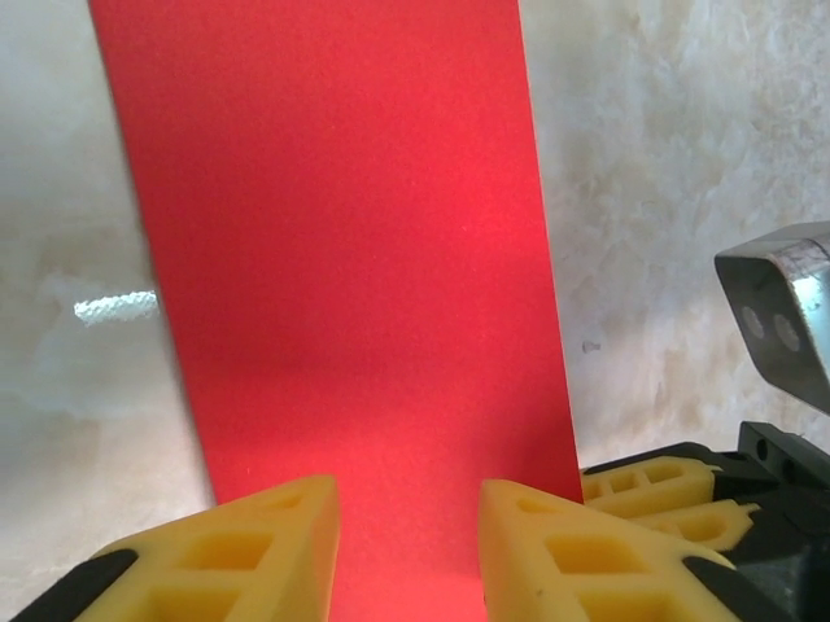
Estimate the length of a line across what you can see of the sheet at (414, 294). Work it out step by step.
Physical size ≈ 9.4 cm
Edge pixels: (171, 325), (551, 277)
Size in pixels = sqrt((551 - 171)^2 + (325 - 277)^2) = 383 px
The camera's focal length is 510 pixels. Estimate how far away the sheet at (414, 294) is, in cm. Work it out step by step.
Depth = focal length * physical size / size in pixels = 510 * 9.4 / 383 = 12.5 cm
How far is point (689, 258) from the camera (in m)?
0.287
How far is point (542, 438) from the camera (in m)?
0.134
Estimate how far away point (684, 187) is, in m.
0.278
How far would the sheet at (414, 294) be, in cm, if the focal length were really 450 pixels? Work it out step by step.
Depth = focal length * physical size / size in pixels = 450 * 9.4 / 383 = 11.0 cm
